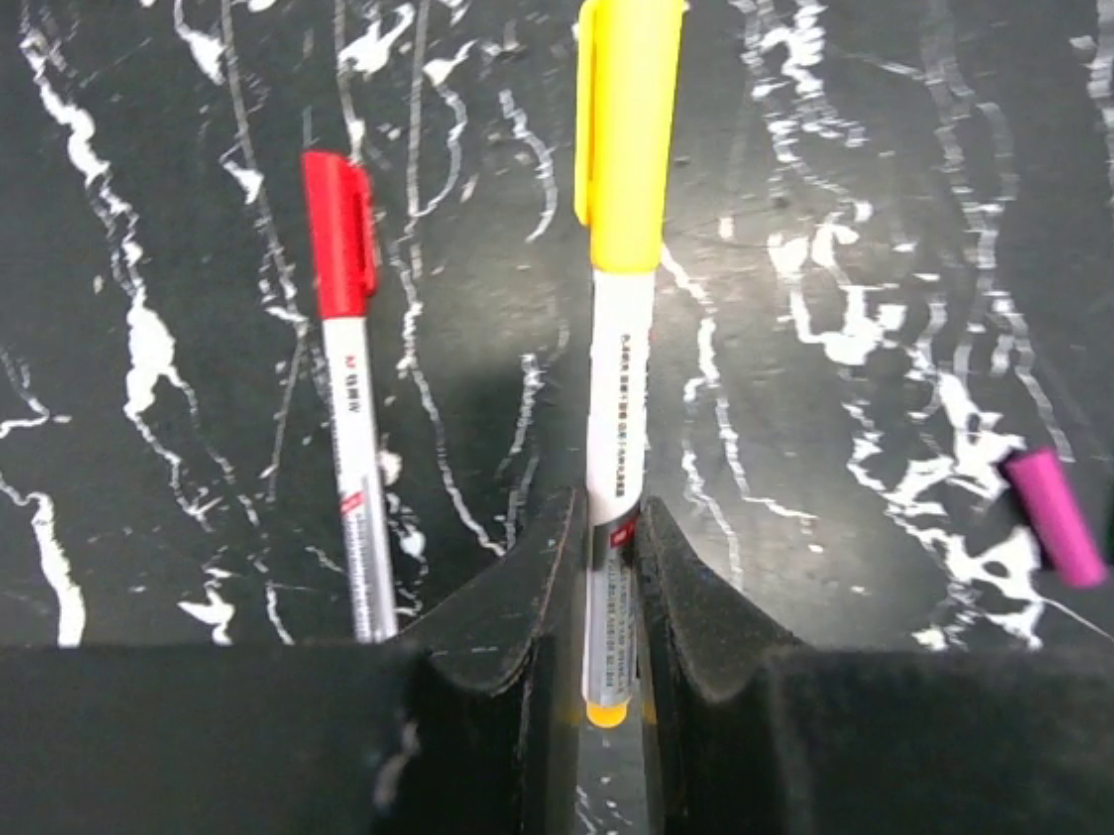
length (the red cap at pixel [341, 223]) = 4 cm
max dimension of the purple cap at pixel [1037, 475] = 4 cm
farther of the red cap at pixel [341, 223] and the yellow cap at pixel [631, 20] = the red cap
